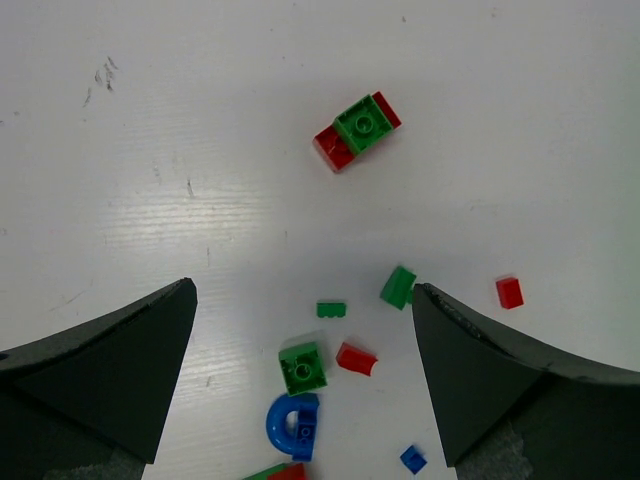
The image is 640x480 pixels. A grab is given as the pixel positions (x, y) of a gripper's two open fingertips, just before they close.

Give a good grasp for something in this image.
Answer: [[269, 373], [332, 356]]

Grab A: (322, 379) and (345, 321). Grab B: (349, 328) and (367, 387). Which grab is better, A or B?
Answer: B

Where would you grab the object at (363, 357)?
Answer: [[346, 379], [366, 337]]

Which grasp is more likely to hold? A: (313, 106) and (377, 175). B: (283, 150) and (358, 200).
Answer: A

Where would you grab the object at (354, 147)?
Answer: [[327, 111], [367, 167]]

